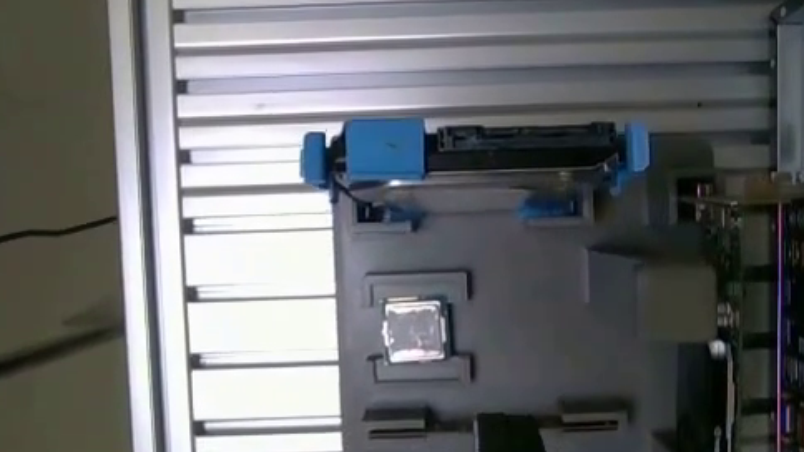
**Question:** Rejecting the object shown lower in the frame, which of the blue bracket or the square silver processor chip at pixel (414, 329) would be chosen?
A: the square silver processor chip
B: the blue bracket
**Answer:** B: the blue bracket

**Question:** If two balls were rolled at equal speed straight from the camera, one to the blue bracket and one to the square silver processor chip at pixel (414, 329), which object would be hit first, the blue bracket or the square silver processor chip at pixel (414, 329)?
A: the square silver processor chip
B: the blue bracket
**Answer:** B: the blue bracket

